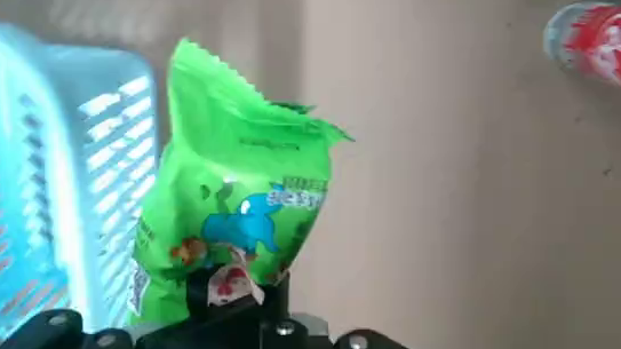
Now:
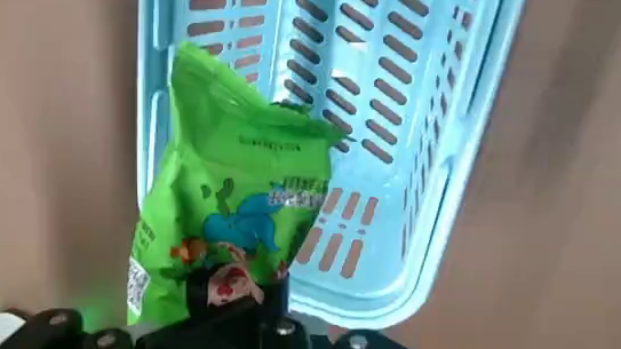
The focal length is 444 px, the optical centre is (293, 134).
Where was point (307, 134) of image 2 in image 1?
moved
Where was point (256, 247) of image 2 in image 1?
moved
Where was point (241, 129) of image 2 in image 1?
moved
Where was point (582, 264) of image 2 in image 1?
[330, 327]
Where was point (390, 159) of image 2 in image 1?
hidden
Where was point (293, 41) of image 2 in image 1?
[30, 158]
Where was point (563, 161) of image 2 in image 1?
hidden
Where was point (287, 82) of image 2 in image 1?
[35, 196]
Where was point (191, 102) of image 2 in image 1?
moved
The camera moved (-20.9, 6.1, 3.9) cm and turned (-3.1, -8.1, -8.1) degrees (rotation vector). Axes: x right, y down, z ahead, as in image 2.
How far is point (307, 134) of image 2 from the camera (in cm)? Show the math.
Same point in image 1: it moved, so can't triangulate
Depth by eye ≈ 13.4 cm
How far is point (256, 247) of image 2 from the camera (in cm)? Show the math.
Same point in image 1: it moved, so can't triangulate
Depth by eye ≈ 13.1 cm
